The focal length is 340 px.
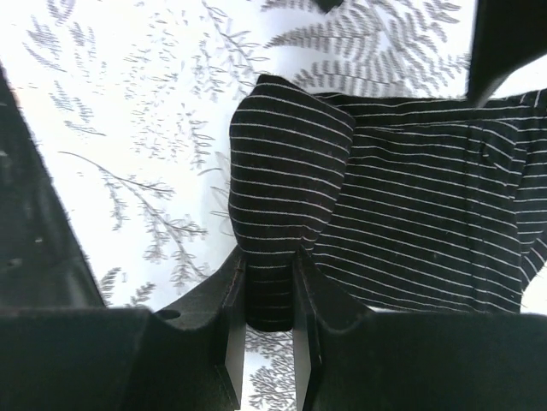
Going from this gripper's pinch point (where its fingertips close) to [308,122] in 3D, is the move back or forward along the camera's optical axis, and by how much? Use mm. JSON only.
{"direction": "back", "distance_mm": 24}

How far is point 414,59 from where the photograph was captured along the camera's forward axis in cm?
15.8

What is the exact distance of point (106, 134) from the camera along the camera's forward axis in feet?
0.560

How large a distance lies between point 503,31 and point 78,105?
181 millimetres

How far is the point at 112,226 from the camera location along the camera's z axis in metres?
0.174

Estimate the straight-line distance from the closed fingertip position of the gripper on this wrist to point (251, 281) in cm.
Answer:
2.8

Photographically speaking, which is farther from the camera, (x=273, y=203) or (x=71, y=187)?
(x=71, y=187)

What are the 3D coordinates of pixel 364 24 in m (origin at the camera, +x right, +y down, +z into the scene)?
(0.043, -0.088, 0.158)

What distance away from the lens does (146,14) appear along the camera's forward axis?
165mm

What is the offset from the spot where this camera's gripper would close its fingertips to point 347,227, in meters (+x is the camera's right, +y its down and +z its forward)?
(0.035, -0.011, 0.005)

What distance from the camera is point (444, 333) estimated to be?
33mm

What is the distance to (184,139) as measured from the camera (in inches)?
6.61

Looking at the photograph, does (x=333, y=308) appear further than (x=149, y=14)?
No

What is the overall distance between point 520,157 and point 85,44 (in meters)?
0.216

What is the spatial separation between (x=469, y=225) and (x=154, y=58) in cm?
17.0

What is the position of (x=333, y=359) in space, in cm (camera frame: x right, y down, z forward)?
(0.9, 2.3, 5.1)

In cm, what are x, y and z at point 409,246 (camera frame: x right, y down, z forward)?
(6.2, 1.7, 15.3)

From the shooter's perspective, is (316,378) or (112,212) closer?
(316,378)

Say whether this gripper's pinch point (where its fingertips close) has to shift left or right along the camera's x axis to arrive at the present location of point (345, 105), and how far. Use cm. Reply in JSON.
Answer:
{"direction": "right", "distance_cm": 3.5}

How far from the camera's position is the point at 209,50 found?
0.539 ft

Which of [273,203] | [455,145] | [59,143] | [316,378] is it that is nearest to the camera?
[316,378]

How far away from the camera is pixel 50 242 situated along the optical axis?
0.177m

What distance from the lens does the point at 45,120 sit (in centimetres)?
17.2

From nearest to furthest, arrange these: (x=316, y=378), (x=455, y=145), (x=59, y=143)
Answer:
(x=316, y=378) < (x=455, y=145) < (x=59, y=143)

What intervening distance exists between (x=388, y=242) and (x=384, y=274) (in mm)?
15

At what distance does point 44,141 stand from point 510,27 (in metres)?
0.198
